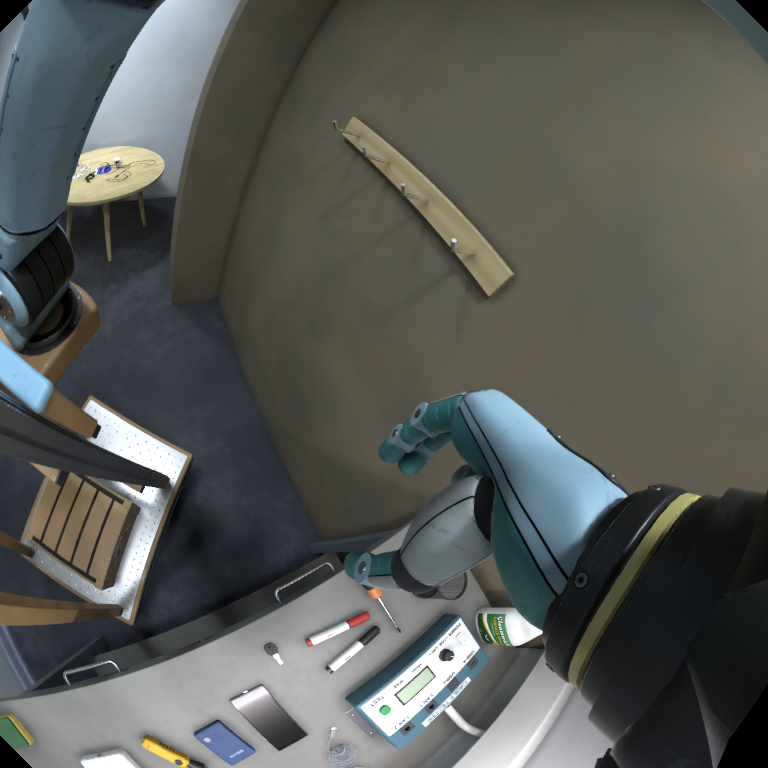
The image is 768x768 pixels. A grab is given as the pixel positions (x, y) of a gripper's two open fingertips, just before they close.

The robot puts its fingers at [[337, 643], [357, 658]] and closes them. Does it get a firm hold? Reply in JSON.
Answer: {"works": true}

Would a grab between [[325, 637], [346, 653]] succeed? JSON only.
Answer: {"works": false, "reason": "finger_hits_object"}

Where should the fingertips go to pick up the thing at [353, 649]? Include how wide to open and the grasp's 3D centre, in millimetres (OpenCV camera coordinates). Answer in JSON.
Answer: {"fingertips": [[342, 639], [359, 657]], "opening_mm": 55, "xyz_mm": [-62, 498, 440]}

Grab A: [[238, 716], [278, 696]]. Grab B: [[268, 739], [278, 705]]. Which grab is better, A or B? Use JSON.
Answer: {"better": "A", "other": "too_narrow"}

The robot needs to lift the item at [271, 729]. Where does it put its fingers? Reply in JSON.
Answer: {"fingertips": [[249, 728], [290, 709]]}

